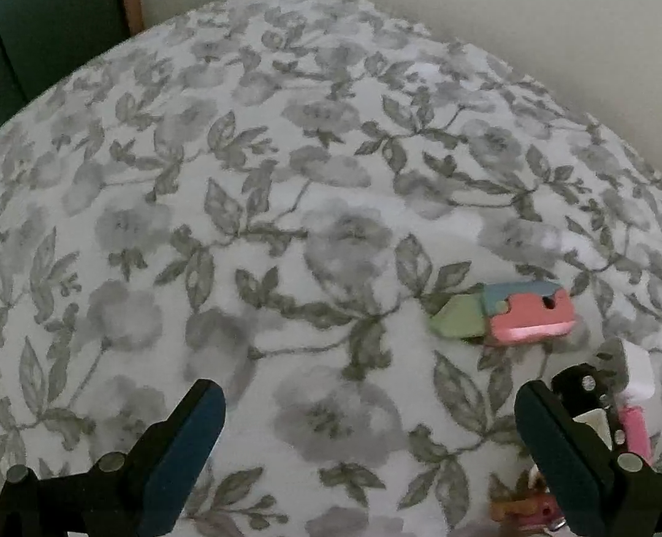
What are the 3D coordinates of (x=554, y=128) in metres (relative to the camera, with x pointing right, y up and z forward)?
(0.249, 0.163, 0.352)

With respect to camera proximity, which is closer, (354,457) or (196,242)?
(354,457)

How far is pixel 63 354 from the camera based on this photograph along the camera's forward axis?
0.697 ft

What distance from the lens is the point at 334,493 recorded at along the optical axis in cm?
18.3

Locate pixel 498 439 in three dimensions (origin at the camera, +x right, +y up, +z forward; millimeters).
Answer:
(101, -105, 197)

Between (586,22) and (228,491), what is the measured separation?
0.605 metres

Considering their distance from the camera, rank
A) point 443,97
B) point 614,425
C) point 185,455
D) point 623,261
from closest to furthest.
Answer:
1. point 185,455
2. point 614,425
3. point 623,261
4. point 443,97

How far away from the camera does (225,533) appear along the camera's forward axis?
16.8 centimetres

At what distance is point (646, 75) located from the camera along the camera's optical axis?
1.004 feet

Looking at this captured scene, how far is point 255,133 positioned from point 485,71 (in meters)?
0.299

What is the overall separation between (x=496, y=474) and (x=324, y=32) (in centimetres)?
51.0

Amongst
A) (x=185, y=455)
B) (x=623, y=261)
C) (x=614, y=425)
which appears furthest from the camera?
(x=623, y=261)

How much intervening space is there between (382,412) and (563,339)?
142mm

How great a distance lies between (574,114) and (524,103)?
0.254ft

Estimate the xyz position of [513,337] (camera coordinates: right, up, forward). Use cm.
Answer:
(11.4, -4.3, 21.4)

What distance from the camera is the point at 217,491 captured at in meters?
0.180

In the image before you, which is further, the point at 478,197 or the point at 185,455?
the point at 478,197

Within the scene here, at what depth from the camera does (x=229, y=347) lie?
0.732 feet

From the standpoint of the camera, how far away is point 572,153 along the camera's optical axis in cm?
33.3

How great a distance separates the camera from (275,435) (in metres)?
0.199

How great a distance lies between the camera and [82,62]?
0.967 metres

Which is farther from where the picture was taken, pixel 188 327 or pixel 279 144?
pixel 279 144

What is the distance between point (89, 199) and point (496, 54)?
0.537 meters
